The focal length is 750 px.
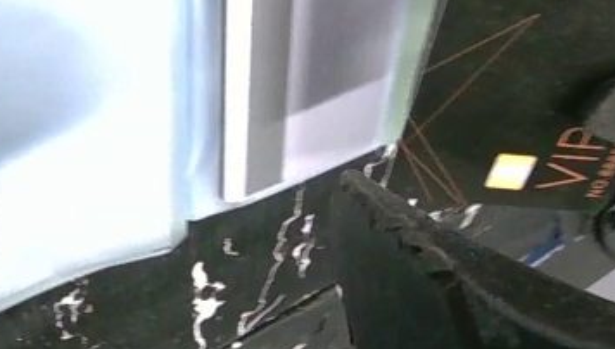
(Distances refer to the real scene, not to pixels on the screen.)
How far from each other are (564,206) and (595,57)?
0.04 m

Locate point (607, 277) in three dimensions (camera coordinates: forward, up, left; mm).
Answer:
(500, -60, -177)

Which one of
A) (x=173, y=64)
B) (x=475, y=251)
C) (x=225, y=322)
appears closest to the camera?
(x=475, y=251)

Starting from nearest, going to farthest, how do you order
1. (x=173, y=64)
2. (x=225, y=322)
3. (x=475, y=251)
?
(x=475, y=251)
(x=173, y=64)
(x=225, y=322)

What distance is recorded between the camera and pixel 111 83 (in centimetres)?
15.8

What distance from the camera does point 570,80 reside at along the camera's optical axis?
0.17m

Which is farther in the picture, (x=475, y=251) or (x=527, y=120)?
(x=527, y=120)

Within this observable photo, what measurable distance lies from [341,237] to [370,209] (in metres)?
0.02

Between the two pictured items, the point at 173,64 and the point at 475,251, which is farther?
the point at 173,64

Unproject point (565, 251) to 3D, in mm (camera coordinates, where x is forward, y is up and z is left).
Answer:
(430, -38, -132)

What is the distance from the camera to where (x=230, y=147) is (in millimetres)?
193

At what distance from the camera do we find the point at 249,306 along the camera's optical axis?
0.851 feet

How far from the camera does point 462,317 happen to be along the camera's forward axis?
0.09 meters

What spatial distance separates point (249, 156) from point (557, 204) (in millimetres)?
75

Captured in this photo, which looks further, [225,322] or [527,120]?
[225,322]

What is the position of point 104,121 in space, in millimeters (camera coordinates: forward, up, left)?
(162, 12, 45)

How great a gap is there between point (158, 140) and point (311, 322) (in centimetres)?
14.1

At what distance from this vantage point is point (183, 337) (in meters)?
0.24

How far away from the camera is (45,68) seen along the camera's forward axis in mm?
145

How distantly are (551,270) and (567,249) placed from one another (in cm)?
1.4

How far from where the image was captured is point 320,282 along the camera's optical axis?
28.1 centimetres

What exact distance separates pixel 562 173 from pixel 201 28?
0.09 m

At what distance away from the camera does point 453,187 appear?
18.7 centimetres
